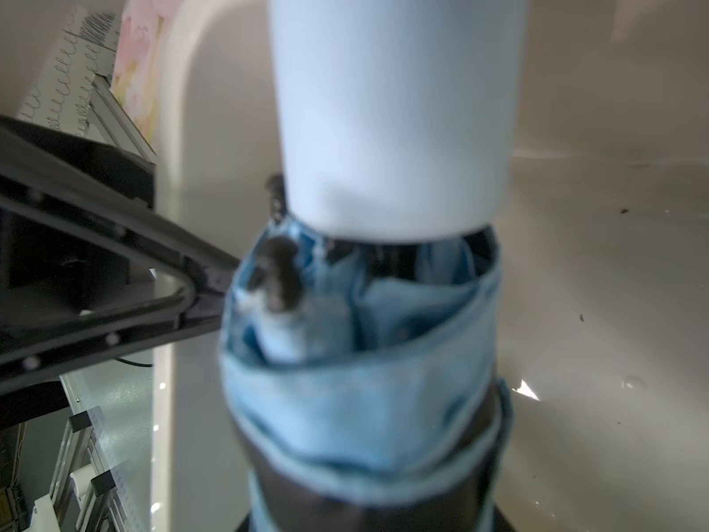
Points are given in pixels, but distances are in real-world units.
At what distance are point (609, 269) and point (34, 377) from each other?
0.672ft

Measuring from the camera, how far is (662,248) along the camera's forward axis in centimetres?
12.5

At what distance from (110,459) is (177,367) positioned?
63.9cm

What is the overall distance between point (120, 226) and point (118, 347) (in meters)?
0.03

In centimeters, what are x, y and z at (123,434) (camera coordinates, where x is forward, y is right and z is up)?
(49.9, -36.7, -25.1)

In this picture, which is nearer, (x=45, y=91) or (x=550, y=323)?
(x=550, y=323)

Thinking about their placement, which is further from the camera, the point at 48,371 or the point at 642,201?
the point at 642,201

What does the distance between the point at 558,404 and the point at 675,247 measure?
8.8 centimetres

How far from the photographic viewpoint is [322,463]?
0.173ft

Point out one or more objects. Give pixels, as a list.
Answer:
- handle (393,115)
- blue fabric (360,392)

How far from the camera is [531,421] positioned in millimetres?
163

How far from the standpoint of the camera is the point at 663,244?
125mm

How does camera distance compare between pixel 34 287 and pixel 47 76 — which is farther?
pixel 47 76

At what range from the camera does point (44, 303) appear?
10.9 centimetres

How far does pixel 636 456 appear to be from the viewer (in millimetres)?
138

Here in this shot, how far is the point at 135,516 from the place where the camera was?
49.4cm

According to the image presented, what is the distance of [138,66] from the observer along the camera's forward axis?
391 mm

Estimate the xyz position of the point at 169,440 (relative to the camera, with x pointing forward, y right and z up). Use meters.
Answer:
(0.097, -0.057, -0.051)
